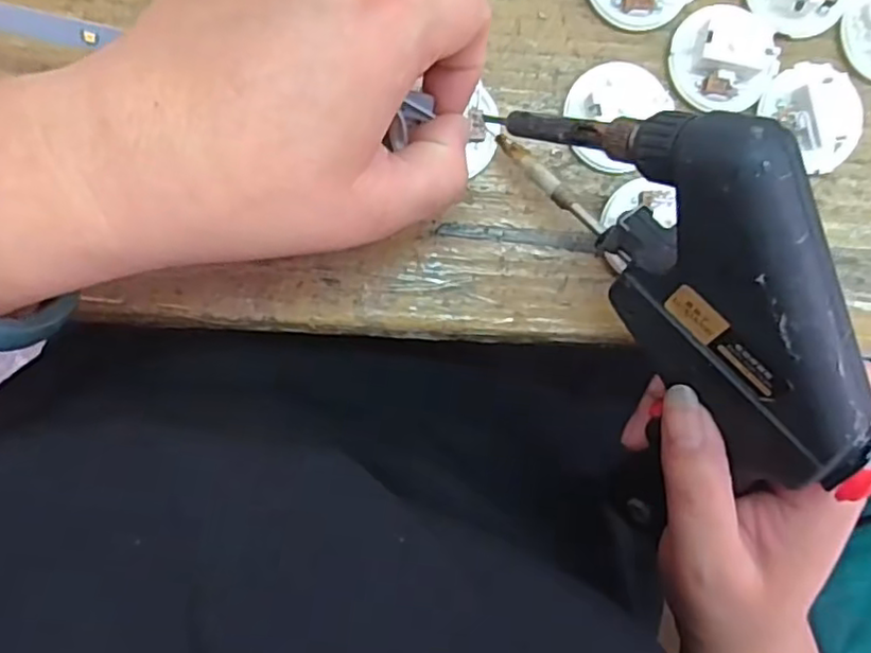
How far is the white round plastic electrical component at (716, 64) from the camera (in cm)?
24.6
